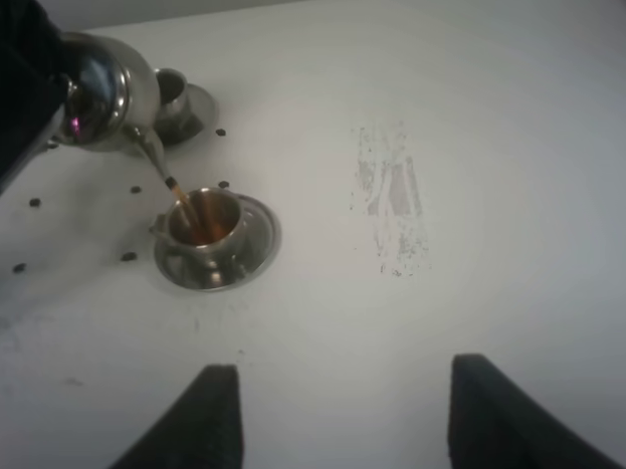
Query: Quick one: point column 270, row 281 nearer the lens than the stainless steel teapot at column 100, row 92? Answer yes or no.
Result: No
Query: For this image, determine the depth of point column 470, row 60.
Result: About 58.0 centimeters
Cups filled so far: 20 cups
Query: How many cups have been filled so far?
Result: So far, 20 cups have been filled.
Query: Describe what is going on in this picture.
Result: A metal teapot is pouring a brownish liquid into a metal cup on a saucer, with another cup and saucer behind it on a white surface.
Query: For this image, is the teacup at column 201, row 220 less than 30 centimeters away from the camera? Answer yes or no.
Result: No
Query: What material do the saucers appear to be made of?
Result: Shiny metal, likely stainless steel
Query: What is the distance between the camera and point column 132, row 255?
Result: About 47.6 centimeters
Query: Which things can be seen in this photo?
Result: A metal teapot, two metal cups on saucers, small dark spots on a white surface, and two dark gripper fingers are in view.
